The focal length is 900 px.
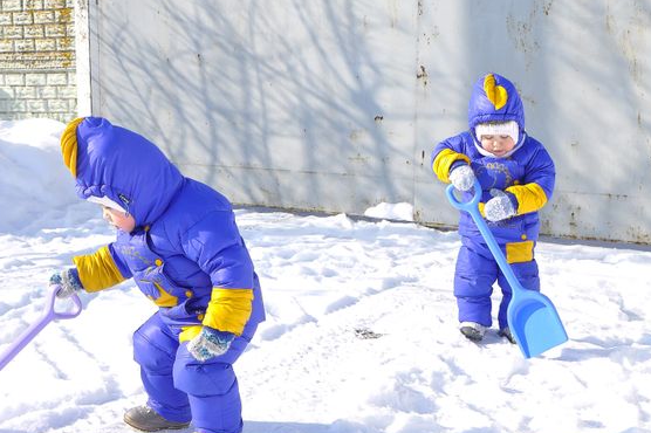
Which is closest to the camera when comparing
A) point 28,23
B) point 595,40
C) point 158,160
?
point 158,160

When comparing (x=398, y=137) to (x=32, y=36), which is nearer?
(x=398, y=137)

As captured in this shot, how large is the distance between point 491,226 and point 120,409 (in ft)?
6.42

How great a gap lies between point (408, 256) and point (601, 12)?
229 cm

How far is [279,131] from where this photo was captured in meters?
7.76

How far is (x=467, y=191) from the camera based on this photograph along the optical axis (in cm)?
429

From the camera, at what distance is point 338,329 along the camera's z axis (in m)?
4.46

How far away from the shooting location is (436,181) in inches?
282

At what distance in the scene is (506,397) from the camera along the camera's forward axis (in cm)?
356

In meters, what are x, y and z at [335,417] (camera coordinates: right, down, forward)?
(0.04, 0.74, 3.31)

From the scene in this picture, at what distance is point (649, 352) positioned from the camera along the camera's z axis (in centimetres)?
405

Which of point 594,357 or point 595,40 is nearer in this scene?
point 594,357

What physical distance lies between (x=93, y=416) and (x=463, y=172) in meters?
1.95

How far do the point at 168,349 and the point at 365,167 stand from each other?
4.51 meters

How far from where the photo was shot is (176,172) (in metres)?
2.97

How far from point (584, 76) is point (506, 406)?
379 cm

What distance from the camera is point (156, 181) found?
2.89 m

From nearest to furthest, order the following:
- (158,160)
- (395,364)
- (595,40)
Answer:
1. (158,160)
2. (395,364)
3. (595,40)

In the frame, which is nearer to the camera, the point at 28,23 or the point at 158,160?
the point at 158,160

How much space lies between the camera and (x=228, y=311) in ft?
9.11

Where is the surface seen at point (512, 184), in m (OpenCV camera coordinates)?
(0.90, -0.15, 4.33)

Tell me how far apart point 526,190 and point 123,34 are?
526 cm

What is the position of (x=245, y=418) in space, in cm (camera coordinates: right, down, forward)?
(-30, 75, 333)
